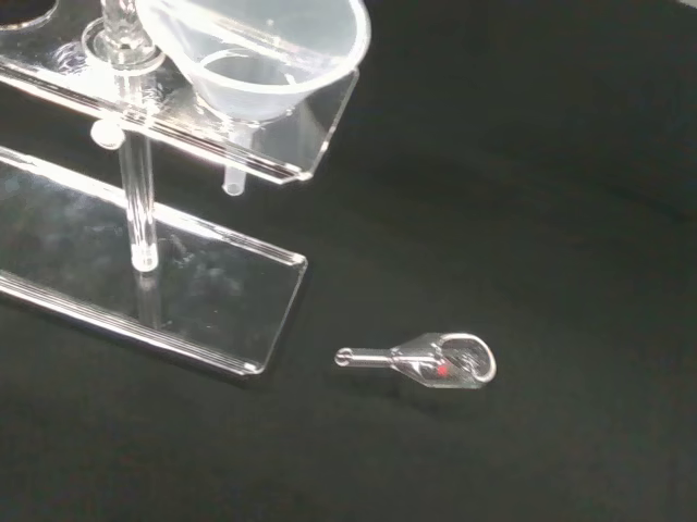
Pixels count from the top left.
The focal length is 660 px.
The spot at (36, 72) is 0.184 m above the table.
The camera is 0.400 m above the table.
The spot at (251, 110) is 0.200 m above the table.
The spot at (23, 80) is 0.183 m above the table.
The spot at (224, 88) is 0.215 m above the table.
